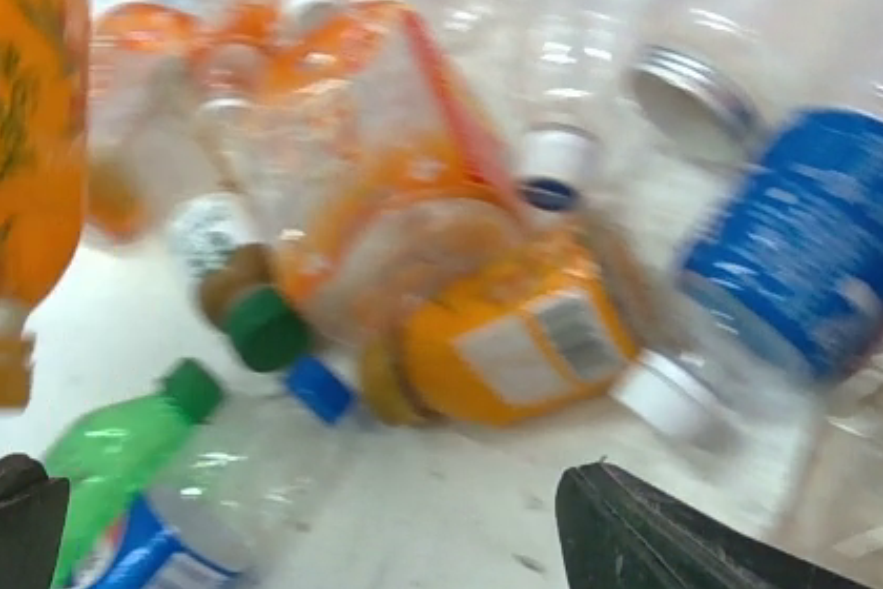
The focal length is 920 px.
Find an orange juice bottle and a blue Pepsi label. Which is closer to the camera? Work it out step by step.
Orange juice bottle: at (373, 154), depth ≈ 37.5 cm
Blue Pepsi label: at (806, 261), depth ≈ 28.0 cm
Comparison: 28.0 < 37.5
Closer: blue Pepsi label
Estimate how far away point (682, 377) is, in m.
0.301
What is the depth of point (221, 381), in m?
0.476
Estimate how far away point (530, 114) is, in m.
0.374
